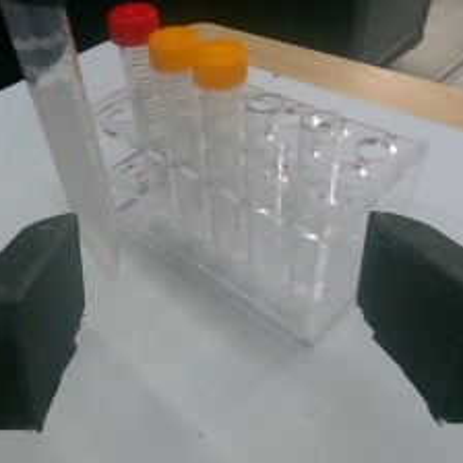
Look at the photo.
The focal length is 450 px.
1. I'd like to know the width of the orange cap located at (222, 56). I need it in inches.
Best guess: 0.8 in.
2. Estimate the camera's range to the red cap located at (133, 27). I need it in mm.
Roughly 185 mm from the viewpoint.
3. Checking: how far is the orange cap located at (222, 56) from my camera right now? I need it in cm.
Maybe 16.4 cm.
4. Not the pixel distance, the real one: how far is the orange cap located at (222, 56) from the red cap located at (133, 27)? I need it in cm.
Straight line: 4.6 cm.
